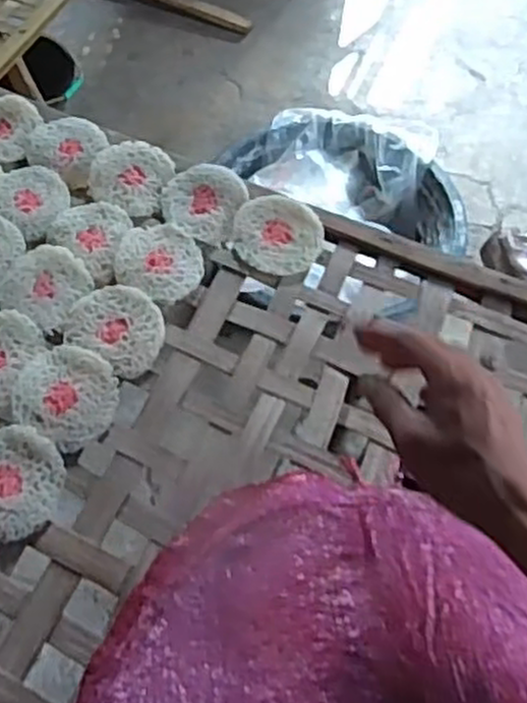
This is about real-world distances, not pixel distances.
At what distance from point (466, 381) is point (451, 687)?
0.168 meters

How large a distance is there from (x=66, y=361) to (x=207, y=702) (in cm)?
24.5

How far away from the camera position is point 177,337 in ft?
2.065

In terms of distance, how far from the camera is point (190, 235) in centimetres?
66.7

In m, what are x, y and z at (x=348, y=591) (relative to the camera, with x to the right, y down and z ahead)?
(0.046, 0.136, 0.521)

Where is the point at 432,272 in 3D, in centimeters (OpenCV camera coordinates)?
(14.1, -7.2, 67.7)

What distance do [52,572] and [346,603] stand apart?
18.9 cm

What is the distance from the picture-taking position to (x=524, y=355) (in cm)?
65.2

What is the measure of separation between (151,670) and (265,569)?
89 millimetres

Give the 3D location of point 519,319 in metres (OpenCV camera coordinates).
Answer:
(0.204, -0.033, 0.669)

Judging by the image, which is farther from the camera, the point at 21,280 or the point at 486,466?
the point at 21,280

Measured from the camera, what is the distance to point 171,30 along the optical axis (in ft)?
6.796

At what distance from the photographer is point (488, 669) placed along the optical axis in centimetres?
51.0

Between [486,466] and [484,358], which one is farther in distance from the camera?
[484,358]

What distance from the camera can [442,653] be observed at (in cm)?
51.2

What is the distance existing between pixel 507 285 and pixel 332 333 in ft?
0.495

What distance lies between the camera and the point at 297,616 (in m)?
0.511

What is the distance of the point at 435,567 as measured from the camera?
1.777ft

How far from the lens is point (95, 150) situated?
68.7 centimetres

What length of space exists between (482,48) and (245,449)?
179.6 centimetres
